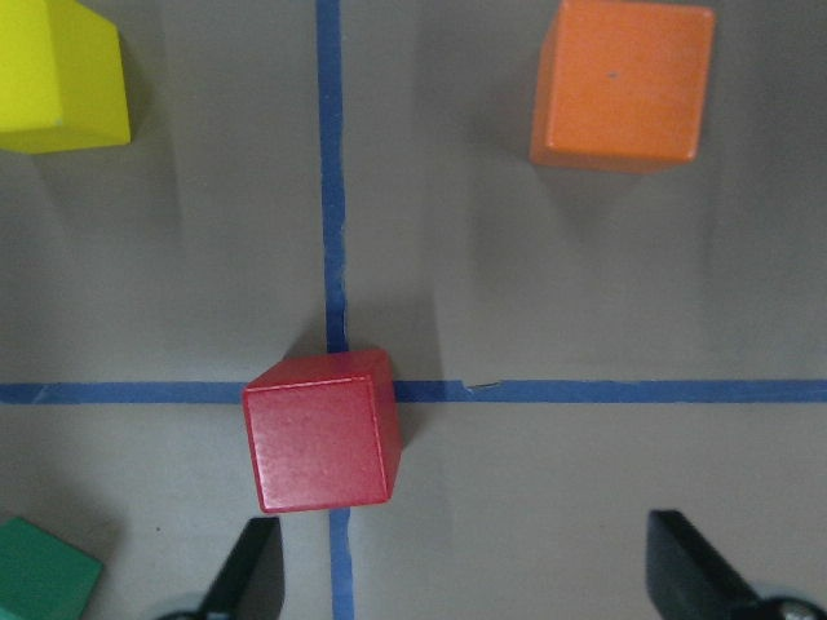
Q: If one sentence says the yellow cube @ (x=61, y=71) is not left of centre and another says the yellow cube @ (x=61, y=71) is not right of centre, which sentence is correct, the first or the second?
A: The second
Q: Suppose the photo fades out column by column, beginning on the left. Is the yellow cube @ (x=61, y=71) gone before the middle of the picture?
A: Yes
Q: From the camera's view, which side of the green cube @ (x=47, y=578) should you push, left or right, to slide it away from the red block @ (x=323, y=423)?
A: Right
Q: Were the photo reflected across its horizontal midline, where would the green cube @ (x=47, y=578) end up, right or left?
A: Left
